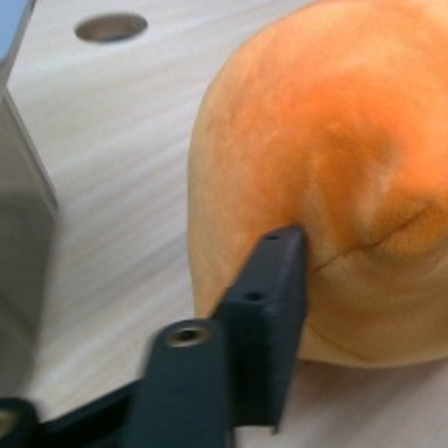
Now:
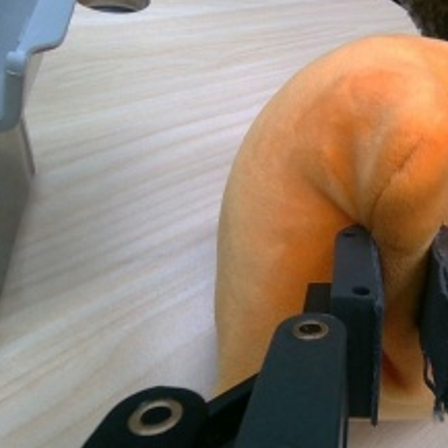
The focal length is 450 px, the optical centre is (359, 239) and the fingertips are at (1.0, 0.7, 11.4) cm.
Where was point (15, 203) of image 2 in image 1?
[45, 236]
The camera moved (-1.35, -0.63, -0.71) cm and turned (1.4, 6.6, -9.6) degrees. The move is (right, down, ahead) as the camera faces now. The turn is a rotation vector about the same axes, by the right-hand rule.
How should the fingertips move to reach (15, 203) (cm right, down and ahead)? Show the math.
Match in image 1: (45, 236)
Lens distortion: small
Corrected for the turn = (45, 236) rotated by (-1.4, -6.6, 9.6) degrees = (-34, 185)
Disparity in x = -34 - 15 = -49 px
Pixels from centre = -34 - 359 = -393 px
Depth = (focal length · move right - pixels from centre · move ahead) / disparity = (450 · (-1.35) - (-393) · (-0.71)) / (-49) = (-607.5 - 279.03) / (-49) = -886.53 / (-49) = 18.1 cm
Right of the camera ≈ -14.0 cm
Down from the camera ≈ -1.5 cm
From the fingertips = (right, down, depth) - fingertips = (-14.0, -1.5, 18.1) - (1.0, 0.7, 11.4) = (-15.0, -2.2, 6.7) cm
Would closing now pinch that exact spot? no
